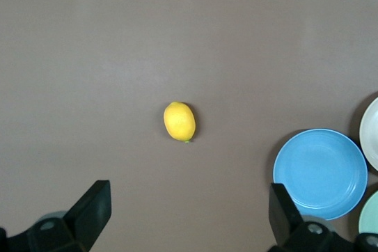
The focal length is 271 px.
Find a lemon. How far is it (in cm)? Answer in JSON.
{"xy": [179, 121], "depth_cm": 55.8}
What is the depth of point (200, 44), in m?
0.613
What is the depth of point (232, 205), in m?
0.609
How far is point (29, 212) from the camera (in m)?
0.640
